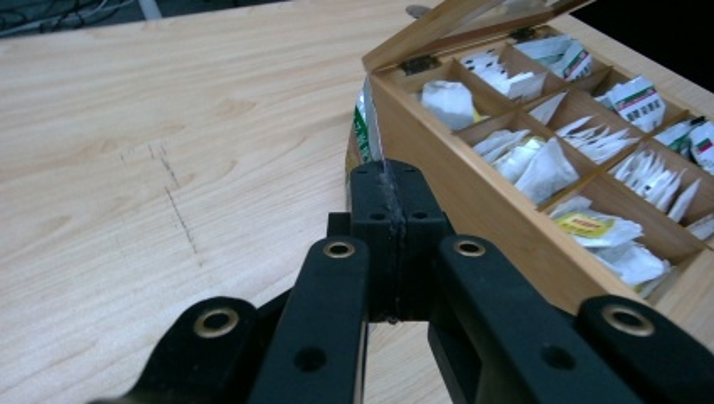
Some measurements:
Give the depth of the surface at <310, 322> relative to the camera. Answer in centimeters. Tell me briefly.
The distance from the camera to the surface at <310, 322> is 5.5 centimeters.

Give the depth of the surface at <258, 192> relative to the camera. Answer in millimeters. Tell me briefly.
From the lens, the surface at <258, 192> is about 276 millimeters away.

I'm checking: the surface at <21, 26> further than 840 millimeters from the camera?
Yes

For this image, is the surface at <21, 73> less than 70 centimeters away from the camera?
Yes

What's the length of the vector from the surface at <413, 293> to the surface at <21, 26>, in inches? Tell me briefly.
The distance of the surface at <413, 293> from the surface at <21, 26> is about 82.6 inches.

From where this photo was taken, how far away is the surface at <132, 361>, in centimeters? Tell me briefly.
The estimated depth of the surface at <132, 361> from the camera is 19.4 centimeters.

